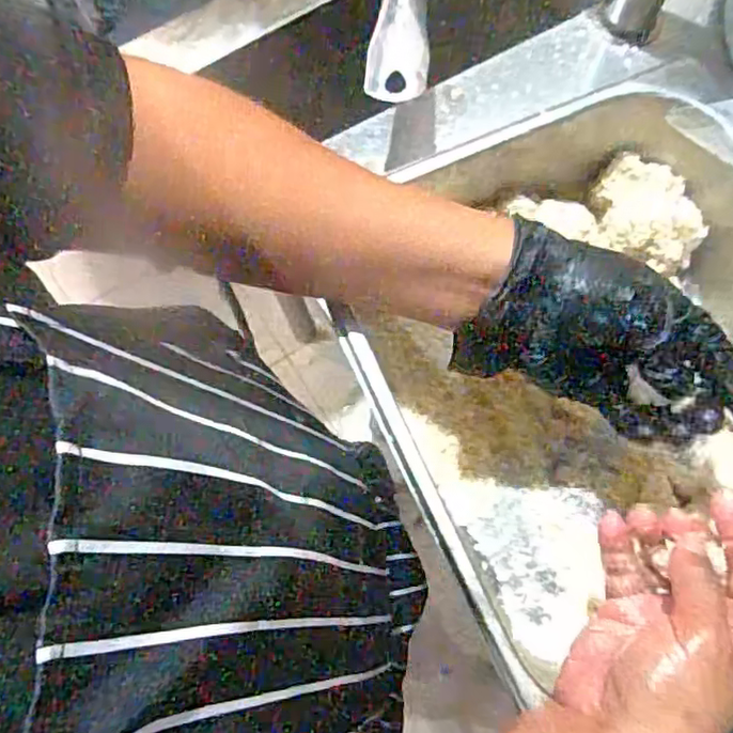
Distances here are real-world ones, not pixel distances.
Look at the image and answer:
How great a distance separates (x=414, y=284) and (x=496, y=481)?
0.165 metres

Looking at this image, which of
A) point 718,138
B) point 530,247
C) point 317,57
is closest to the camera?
point 530,247

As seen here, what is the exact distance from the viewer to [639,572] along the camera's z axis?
12.67 inches

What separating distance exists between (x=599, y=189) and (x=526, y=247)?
0.177 metres

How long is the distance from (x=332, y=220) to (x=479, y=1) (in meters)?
0.476

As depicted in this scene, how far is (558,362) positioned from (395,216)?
10.6cm

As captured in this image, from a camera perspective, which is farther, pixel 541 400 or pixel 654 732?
pixel 541 400

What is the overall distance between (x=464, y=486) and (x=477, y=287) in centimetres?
15.1

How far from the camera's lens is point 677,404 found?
337 mm

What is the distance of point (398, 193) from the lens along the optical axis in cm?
31.7

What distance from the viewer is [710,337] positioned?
33.4 cm

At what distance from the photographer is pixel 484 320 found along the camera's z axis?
327 millimetres

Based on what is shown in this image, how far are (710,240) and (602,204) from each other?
0.074 metres

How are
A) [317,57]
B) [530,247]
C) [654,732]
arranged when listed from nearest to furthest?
[654,732] < [530,247] < [317,57]

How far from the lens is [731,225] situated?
43.1 centimetres

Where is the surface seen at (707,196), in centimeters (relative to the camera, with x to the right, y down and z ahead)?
(21.9, -10.8, 43.3)

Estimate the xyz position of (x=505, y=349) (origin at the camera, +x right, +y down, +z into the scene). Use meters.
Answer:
(0.070, -0.007, 0.333)

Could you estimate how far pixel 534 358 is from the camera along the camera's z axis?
1.089 ft

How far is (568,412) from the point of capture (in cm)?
42.9

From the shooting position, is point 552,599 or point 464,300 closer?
point 464,300

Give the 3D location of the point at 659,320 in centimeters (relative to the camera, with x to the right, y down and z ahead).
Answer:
(13.5, -2.1, 30.9)

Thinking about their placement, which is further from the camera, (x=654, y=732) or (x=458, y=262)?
(x=458, y=262)

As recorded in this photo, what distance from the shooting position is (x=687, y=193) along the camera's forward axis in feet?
1.449
